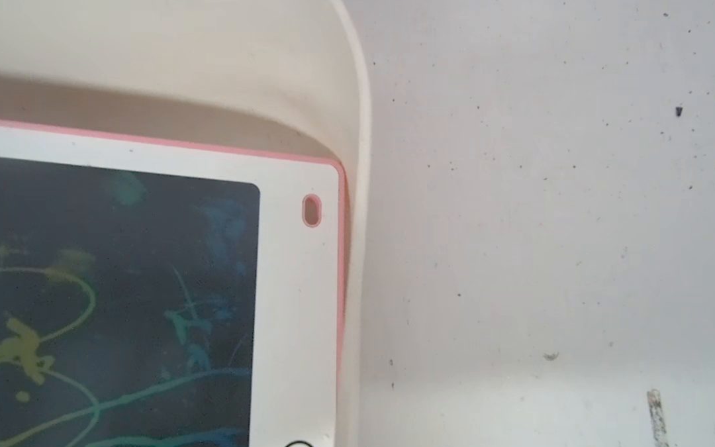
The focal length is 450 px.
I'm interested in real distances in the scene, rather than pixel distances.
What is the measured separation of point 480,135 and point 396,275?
65mm

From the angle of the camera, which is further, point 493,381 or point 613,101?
point 613,101

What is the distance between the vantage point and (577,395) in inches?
6.50

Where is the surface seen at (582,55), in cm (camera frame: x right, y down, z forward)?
(9.1, -6.5, 20.4)

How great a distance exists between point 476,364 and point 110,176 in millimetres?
137

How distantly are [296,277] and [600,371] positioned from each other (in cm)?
11.2

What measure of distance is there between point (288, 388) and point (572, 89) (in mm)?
160

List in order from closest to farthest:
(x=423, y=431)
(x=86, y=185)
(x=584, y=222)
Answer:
(x=86, y=185), (x=423, y=431), (x=584, y=222)

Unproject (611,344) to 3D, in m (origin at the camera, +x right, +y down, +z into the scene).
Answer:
(0.089, 0.041, 0.170)

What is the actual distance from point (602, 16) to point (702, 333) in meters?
0.12

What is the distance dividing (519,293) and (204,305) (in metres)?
0.12

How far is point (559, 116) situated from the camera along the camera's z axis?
0.641ft

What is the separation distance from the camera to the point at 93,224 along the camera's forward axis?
12.0 cm

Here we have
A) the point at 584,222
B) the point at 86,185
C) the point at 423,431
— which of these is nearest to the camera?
the point at 86,185

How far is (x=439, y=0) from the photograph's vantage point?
211 millimetres

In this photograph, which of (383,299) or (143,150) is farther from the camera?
(383,299)

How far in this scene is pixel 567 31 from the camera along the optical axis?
207 millimetres

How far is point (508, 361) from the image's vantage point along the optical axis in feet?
0.55

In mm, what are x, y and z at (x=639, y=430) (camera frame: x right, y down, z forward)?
(95, 66, 163)

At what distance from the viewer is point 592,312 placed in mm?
173

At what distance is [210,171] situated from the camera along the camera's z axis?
132mm

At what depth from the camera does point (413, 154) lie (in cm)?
19.0

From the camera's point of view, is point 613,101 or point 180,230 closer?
point 180,230
